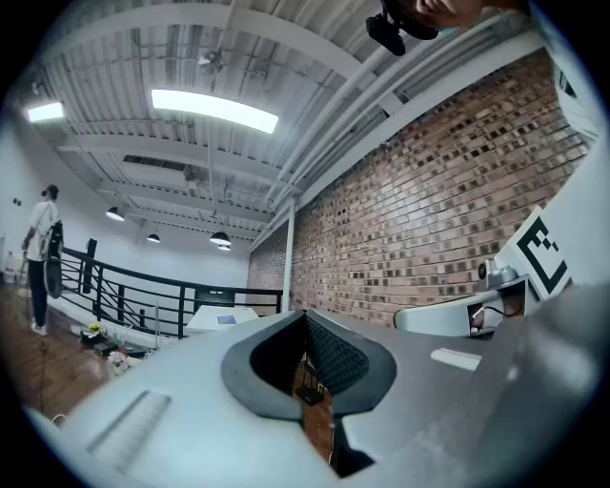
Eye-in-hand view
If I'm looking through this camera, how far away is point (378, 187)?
About 1118 mm
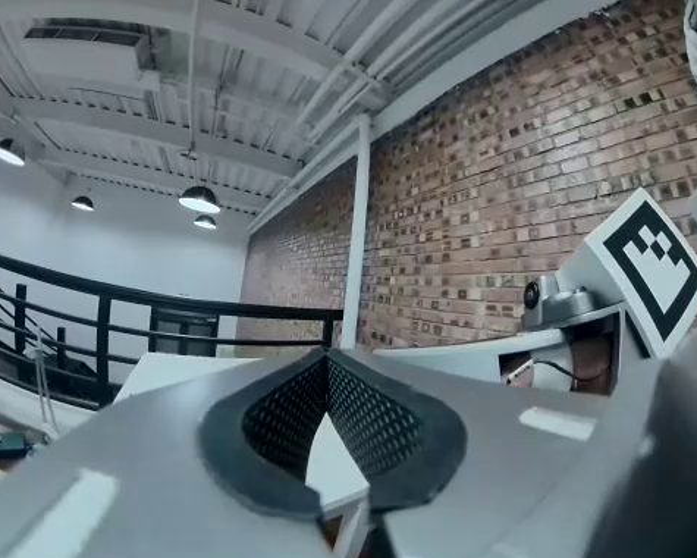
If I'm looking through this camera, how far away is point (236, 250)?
About 5788 mm
